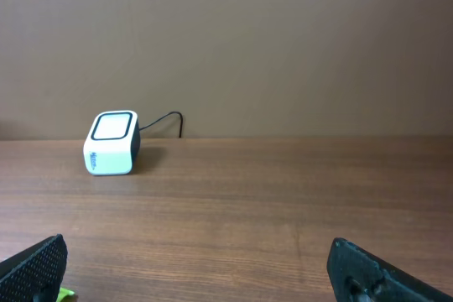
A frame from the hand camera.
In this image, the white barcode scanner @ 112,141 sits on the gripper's left.
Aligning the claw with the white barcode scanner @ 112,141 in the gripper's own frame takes 6.1 inches to the left and 4.7 inches down.
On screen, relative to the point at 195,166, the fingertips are lower.
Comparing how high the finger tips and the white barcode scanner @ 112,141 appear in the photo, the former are lower.
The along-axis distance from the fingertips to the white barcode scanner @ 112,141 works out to 15.0 inches.
